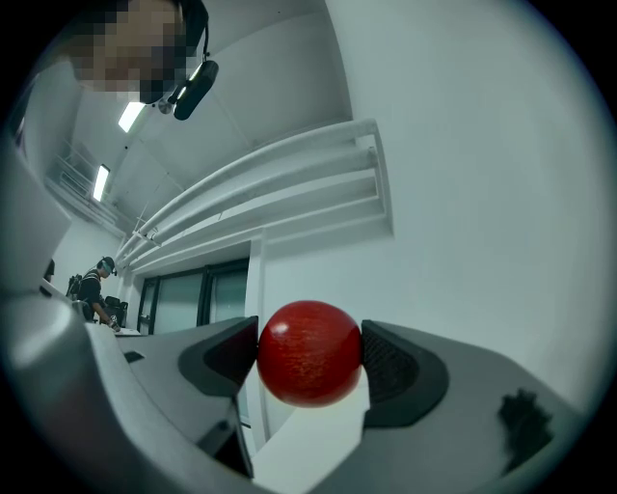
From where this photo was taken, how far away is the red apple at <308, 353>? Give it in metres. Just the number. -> 0.07
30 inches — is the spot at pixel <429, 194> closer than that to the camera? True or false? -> True.
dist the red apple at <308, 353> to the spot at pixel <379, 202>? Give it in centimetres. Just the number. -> 113
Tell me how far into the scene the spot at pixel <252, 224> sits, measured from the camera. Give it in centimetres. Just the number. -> 132
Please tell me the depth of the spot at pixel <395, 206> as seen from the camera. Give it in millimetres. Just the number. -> 748
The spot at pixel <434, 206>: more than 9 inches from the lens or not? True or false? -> True.
